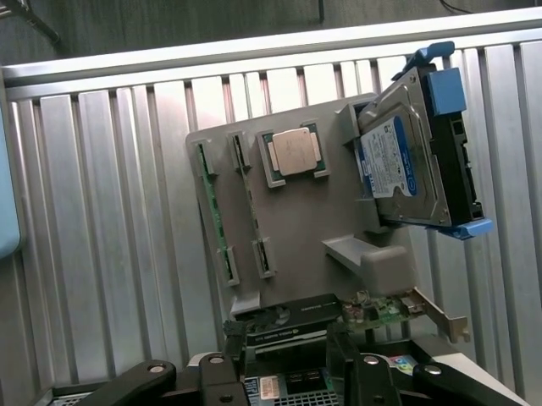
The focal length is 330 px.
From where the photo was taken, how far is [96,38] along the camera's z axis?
1188 millimetres

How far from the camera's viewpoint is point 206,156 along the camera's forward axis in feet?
1.066

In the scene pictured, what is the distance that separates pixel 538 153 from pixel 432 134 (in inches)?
10.05

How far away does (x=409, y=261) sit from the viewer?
8.44 inches

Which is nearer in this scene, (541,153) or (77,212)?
(77,212)

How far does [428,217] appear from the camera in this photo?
226 millimetres

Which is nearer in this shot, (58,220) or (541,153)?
(58,220)

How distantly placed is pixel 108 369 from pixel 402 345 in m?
0.307

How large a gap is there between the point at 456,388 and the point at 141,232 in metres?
0.317

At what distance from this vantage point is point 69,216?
0.341m

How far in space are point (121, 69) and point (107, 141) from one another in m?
0.077

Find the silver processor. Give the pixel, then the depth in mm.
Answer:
(294,153), 334 mm

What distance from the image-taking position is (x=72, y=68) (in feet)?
1.131

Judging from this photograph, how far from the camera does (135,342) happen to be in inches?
13.54

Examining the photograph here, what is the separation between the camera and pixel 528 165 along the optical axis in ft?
1.194

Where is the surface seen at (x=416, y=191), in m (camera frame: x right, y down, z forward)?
(0.103, -0.011, 0.234)

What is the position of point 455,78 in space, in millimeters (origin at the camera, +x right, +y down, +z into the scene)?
(111, -77, 198)
